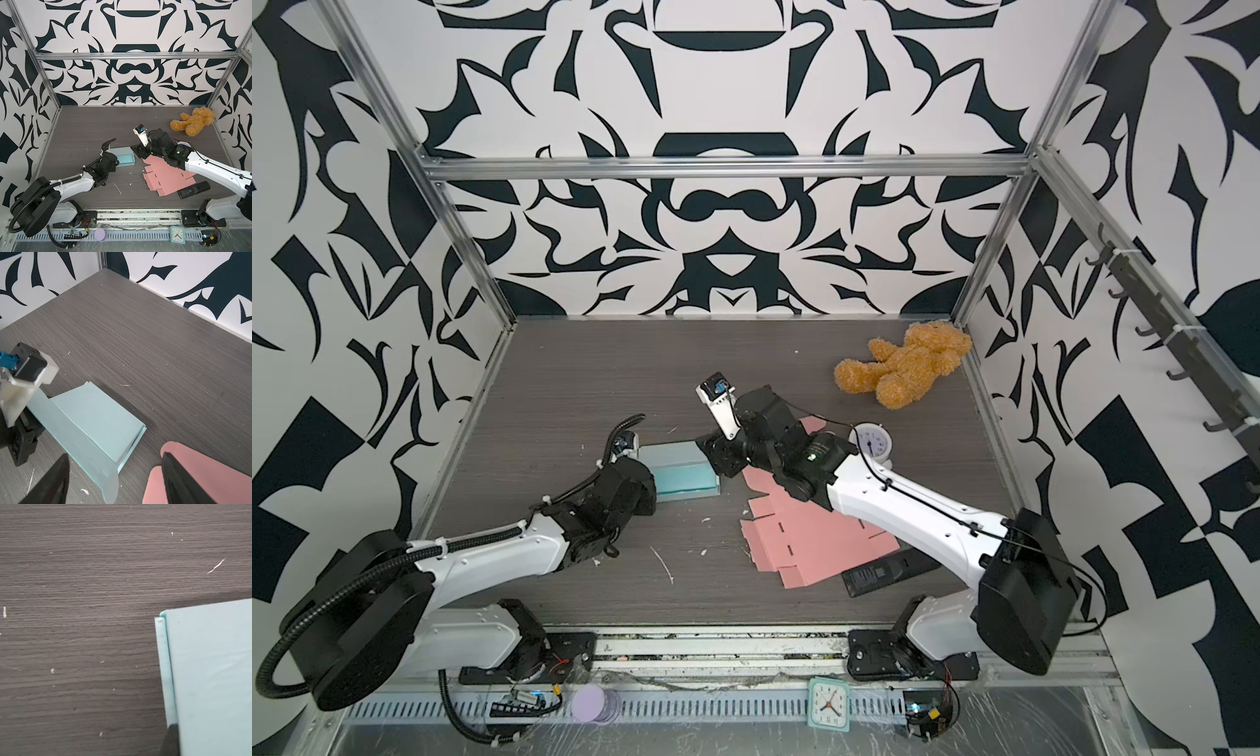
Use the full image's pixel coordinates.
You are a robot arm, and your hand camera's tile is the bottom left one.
shallower of the point at (x=238, y=646) and the point at (x=165, y=726) - the point at (x=238, y=646)
depth reading for the point at (x=61, y=590) - 19.8 cm
farther target (the point at (x=35, y=651), the point at (x=84, y=732)) - the point at (x=35, y=651)
distance from camera to the point at (x=91, y=586) - 19.3 cm
